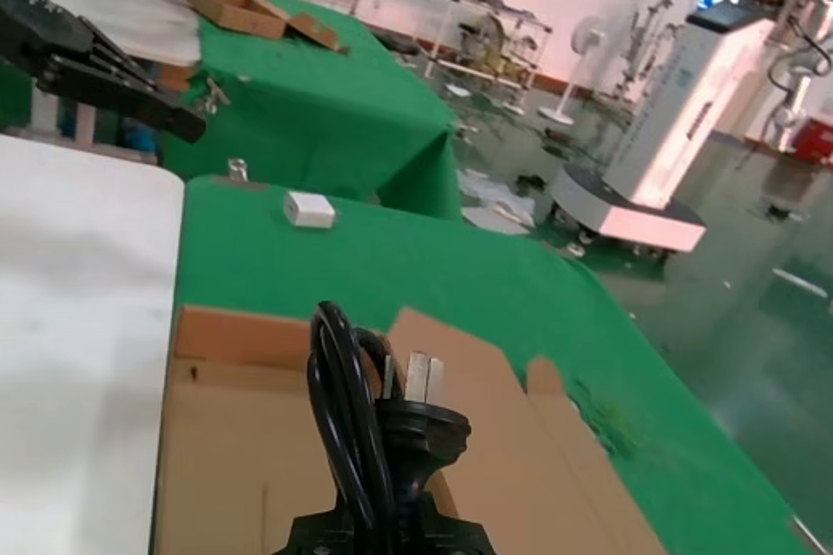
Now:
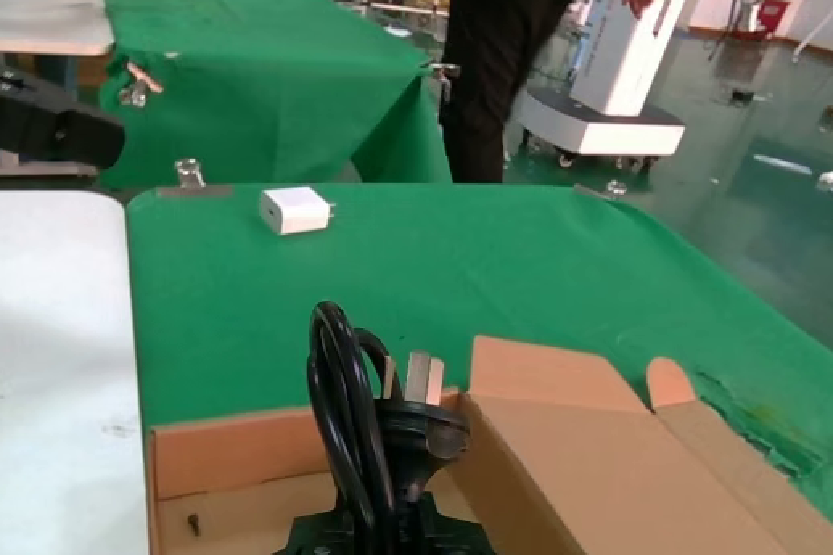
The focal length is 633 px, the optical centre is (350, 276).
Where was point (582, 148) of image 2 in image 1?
[603, 229]
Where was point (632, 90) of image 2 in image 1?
[660, 185]
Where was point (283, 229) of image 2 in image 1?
[297, 222]
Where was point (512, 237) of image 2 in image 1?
[471, 265]
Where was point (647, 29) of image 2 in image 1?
[682, 131]
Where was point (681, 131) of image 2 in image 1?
[701, 231]
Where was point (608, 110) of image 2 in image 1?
[635, 198]
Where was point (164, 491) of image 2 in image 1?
[181, 350]
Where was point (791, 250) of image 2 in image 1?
[786, 362]
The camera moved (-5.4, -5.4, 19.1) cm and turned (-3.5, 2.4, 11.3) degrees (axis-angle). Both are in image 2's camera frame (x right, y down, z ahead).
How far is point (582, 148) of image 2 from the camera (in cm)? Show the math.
In image 1: (603, 229)
Lens distortion: small
Corrected for the turn = (603, 229) rotated by (3.5, -2.4, -11.3) degrees = (557, 145)
Parallax in x = 557 - 582 = -25 px
Pixels from centre = 557 - 350 = 207 px
Depth = (focal length · move right - pixels from centre · move ahead) / parallax = (633 · (-5.4) - 207 · 19.1) / (-25) = (-3418.2 - 3953.7) / (-25) = -7371.9 / (-25) = 294.9 cm
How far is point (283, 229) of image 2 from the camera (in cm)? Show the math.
In image 1: (297, 222)
Lens distortion: small
Corrected for the turn = (297, 222) rotated by (3.5, -2.4, -11.3) degrees = (256, 197)
Parallax in y = 197 - 229 = -32 px
Pixels from centre = 197 - 276 = -79 px
Depth = (focal length · move down - pixels from centre · move ahead) / parallax = (633 · (-5.4) - (-79) · 19.1) / (-32) = (-3418.2 - (-1508.9)) / (-32) = -1909.3 / (-32) = 59.7 cm
